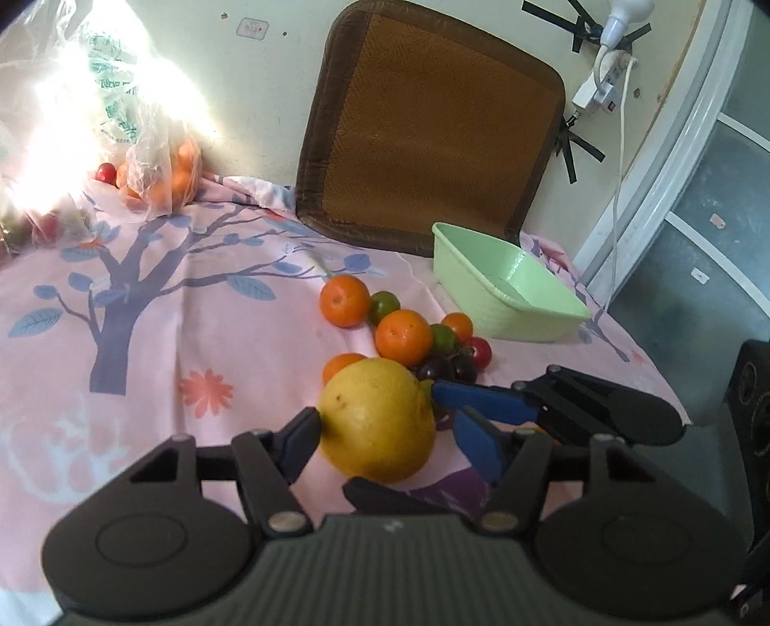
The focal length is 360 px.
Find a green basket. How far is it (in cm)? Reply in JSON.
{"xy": [477, 275], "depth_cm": 32.7}
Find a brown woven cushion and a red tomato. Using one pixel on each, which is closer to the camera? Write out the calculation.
Brown woven cushion: at (434, 120), depth ~ 41.8 cm
Red tomato: at (482, 350), depth ~ 28.4 cm
Compare the depths: 28.4 < 41.8
Answer: red tomato
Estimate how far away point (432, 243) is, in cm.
47.6
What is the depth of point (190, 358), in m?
0.19
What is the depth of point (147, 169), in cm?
23.8
